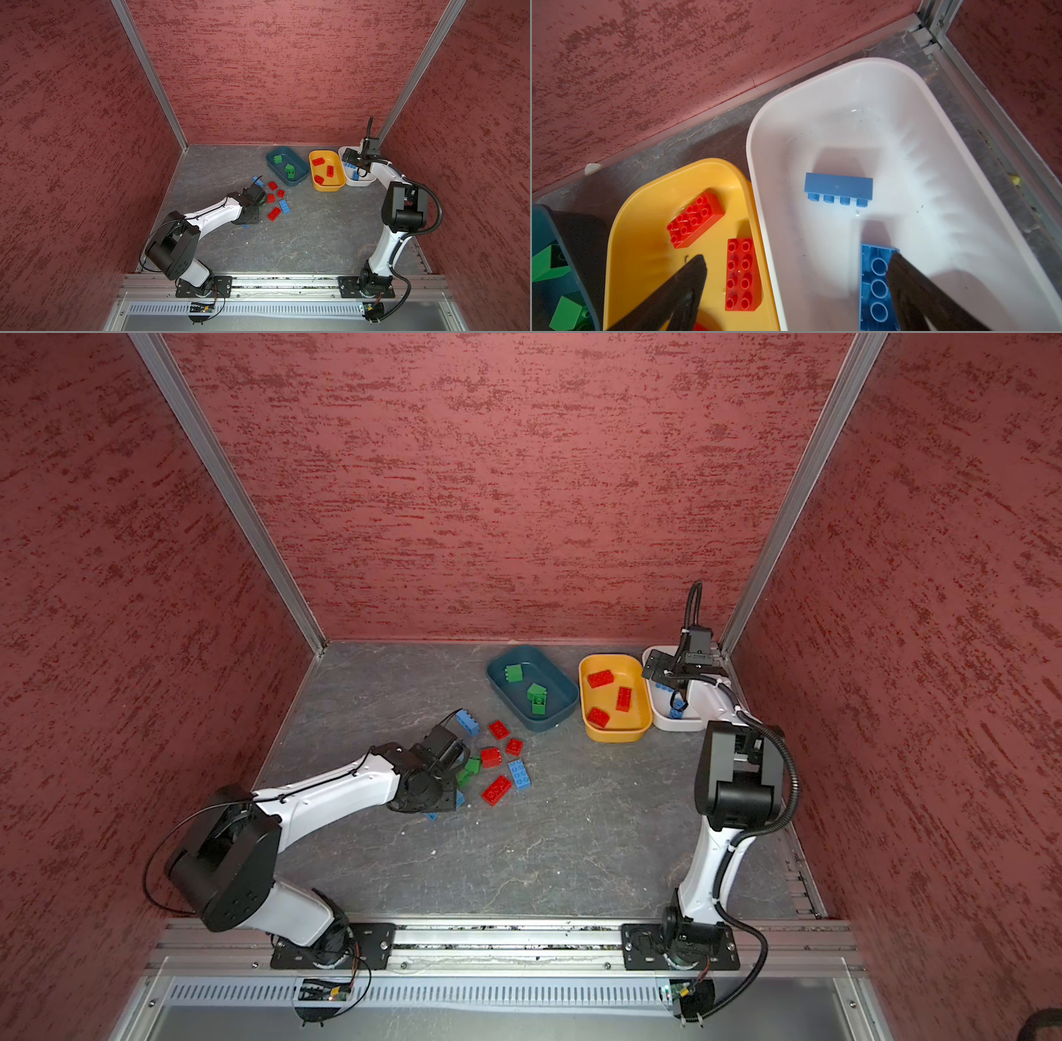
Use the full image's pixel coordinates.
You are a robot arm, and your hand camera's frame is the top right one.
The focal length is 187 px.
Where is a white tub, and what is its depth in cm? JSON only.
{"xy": [847, 94], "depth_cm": 20.0}
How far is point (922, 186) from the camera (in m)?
0.185
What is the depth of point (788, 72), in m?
0.299
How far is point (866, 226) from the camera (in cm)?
19.1
